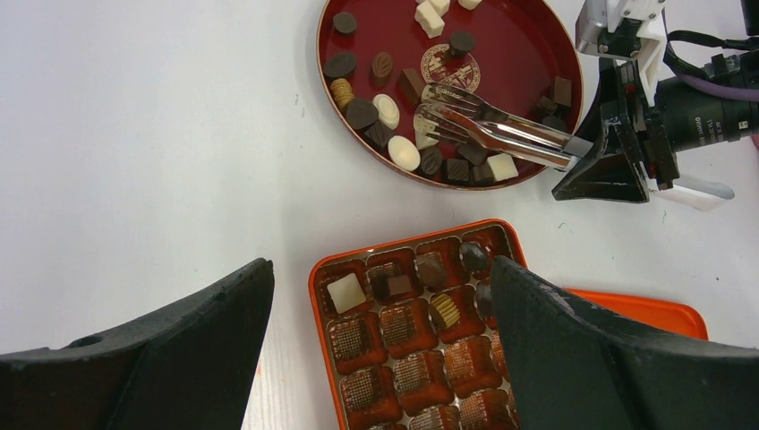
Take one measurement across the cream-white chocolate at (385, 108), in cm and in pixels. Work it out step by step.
Real size ≈ 3.8 cm
Endpoints: (380, 94), (394, 128)
Size in pixels = √((394 - 380)² + (128 - 94)²) = 37 px
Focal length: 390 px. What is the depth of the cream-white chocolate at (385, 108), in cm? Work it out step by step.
Depth = focal length · real size / size in pixels = 390 · 3.8 / 37 = 40.1 cm
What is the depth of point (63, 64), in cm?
36.1
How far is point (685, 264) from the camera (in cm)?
43.2
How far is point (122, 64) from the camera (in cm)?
37.2
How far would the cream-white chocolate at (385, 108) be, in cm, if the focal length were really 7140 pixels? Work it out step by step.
Depth = focal length · real size / size in pixels = 7140 · 3.8 / 37 = 733.3 cm
